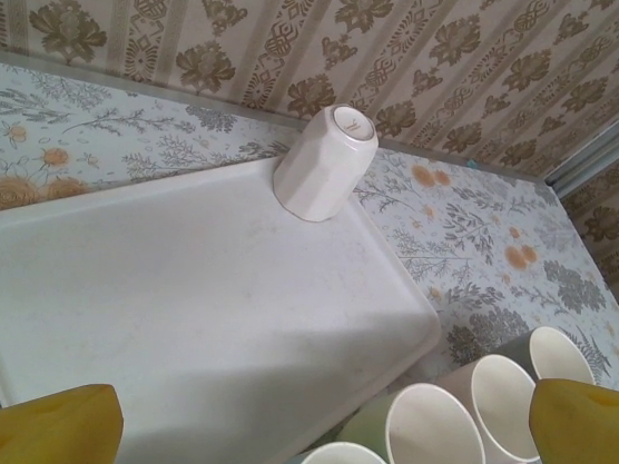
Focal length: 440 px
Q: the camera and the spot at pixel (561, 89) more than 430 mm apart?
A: yep
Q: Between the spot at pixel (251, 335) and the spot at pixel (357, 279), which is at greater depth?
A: the spot at pixel (357, 279)
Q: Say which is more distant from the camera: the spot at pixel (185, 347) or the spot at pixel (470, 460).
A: the spot at pixel (185, 347)
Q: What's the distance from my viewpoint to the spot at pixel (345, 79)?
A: 568 mm
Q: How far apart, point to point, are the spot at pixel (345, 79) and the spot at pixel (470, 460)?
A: 455 mm
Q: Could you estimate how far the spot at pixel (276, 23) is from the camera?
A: 487 mm
